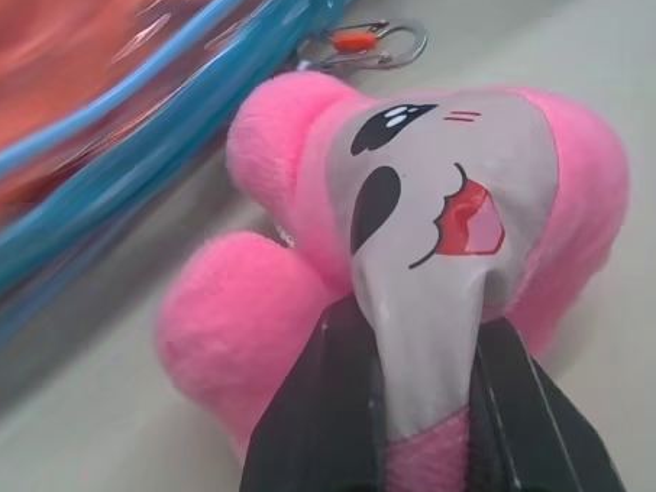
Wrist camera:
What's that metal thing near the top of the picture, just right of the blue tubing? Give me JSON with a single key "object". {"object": "small metal carabiner-style clip with an orange part"}
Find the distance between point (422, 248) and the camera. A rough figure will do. 7 centimeters
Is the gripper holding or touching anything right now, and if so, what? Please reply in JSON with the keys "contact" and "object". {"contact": true, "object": "pink plush toy with a printed cartoon face"}
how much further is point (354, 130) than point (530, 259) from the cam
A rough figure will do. 3 centimeters
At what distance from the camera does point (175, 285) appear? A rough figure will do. 11 centimeters
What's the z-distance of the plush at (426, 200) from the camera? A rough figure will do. 8 centimeters
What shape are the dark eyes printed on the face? They are oval, with slightly pointed ends.
